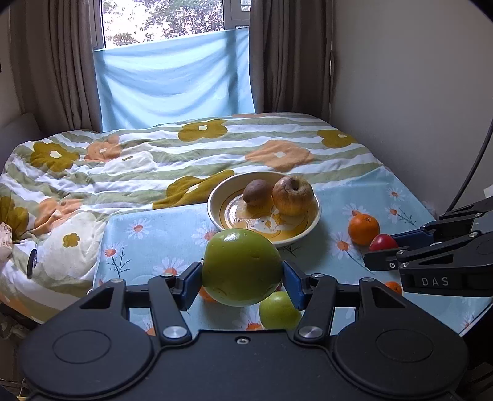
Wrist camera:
With only the camera's flash lighting them and equally reflective surfaces, which should I tell someone will look brighter, the green apple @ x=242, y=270 or the kiwi? Return JSON.
=> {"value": "the green apple"}
Which is safer from a crop that removes the bottom part of the photo, the kiwi or the green apple? Return JSON.
=> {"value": "the kiwi"}
A list sorted from nearest to farthest from the camera puts the kiwi before the green apple. Is that order correct or wrong? Return JSON.
=> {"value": "wrong"}
